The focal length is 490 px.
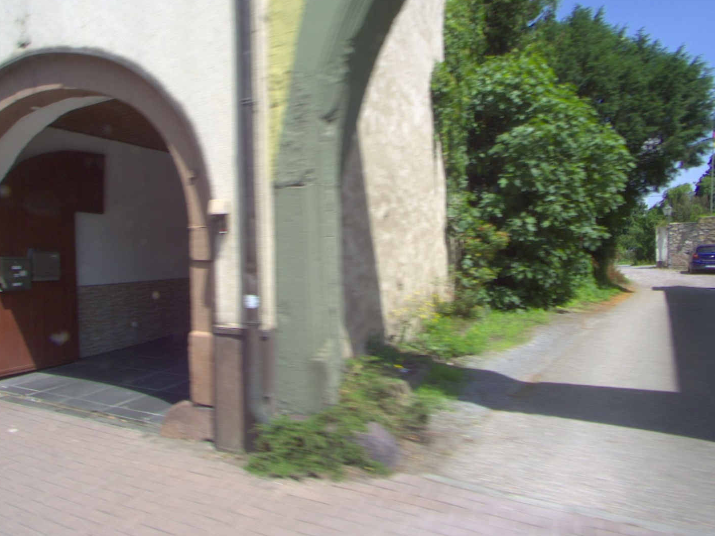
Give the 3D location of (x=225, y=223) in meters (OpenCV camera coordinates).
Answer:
(-0.94, -0.31, 3.46)

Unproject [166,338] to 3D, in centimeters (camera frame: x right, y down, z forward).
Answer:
(-331, 117, 825)

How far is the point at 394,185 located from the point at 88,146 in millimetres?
4620

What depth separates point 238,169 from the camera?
135 inches

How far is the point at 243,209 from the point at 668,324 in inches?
332

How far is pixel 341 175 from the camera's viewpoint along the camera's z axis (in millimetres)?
3759

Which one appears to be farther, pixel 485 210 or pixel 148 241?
pixel 485 210

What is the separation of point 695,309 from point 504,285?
380 centimetres

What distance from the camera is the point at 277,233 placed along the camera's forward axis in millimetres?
3437

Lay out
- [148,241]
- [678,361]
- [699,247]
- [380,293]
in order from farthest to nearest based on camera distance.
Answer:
1. [699,247]
2. [148,241]
3. [678,361]
4. [380,293]

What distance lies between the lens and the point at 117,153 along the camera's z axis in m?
7.50

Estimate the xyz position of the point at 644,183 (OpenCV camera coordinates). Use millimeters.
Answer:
(7297, -2091, 13483)

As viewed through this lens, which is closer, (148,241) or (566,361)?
(566,361)

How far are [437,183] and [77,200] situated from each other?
5539 millimetres

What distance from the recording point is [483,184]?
11668 mm

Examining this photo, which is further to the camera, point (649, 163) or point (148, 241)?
point (649, 163)

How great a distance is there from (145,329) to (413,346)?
15.0ft

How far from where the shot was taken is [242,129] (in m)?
3.21

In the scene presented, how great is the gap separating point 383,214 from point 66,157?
15.0ft

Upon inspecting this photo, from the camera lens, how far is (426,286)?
7544 millimetres

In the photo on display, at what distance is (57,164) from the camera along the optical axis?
255 inches

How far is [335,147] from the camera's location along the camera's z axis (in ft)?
11.3

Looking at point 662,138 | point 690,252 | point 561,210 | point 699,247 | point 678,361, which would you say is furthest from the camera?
point 690,252
